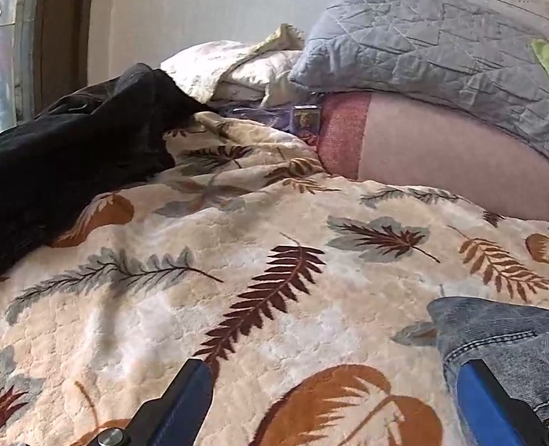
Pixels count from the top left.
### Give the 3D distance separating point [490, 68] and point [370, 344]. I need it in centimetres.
59.7

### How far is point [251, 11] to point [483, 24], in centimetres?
61.8

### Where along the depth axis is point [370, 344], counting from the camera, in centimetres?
28.9

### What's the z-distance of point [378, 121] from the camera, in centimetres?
67.1

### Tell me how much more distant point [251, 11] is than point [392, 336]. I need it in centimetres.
61.3

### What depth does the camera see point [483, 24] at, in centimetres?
63.0

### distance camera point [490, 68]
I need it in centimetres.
56.5

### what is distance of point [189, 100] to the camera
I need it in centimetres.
74.2

